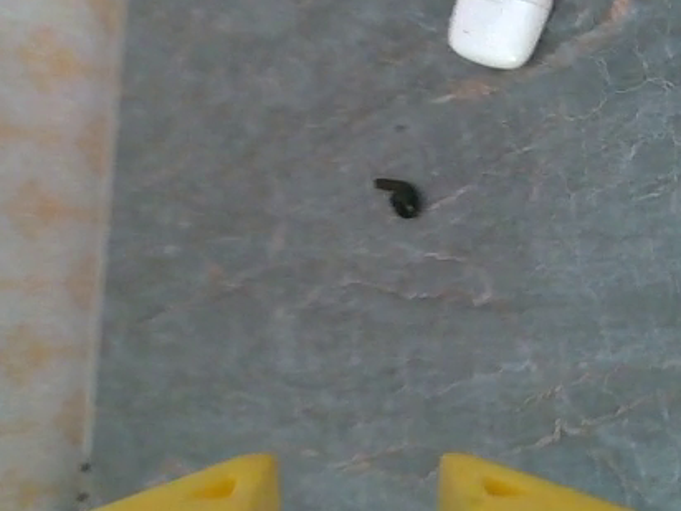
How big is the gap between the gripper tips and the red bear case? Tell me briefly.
This image doesn't seem to have a red bear case in it.
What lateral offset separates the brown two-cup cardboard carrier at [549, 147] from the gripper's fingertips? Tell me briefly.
I don't see any brown two-cup cardboard carrier in this image.
